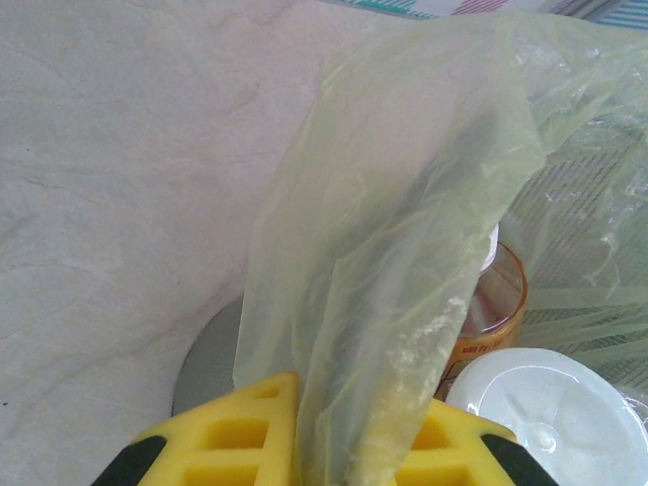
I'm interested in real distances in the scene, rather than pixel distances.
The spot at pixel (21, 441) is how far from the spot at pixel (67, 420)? about 0.026 metres
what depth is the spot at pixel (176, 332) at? about 0.316 metres
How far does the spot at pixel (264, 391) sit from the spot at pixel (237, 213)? about 0.298 metres
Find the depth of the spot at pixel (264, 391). about 0.081 metres
